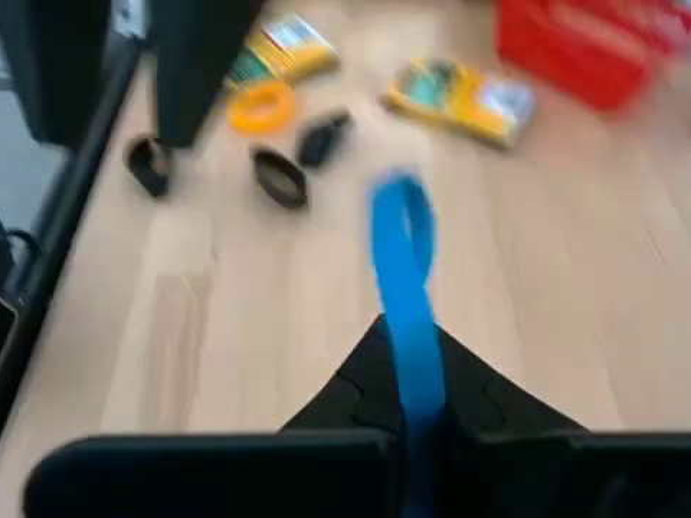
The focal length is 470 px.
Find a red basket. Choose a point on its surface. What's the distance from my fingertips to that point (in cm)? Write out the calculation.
Where the fingertips would meet: at (407, 336), depth: about 10.9 cm
Red basket: at (592, 43), depth: about 36.5 cm
Ahead = object depth - fingertip depth = 36.5 - 10.9 = 25.6 cm
Right of the fingertips: about 17.1 cm
Down from the fingertips: about -18.7 cm
Total distance = sqrt(ahead^2 + right^2 + down^2) = sqrt(25.6^2 + 17.1^2 + (-18.7)^2) = 36.0 cm
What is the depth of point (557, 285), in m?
0.301
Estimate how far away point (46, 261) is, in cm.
29.4
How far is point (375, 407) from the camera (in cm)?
6.4
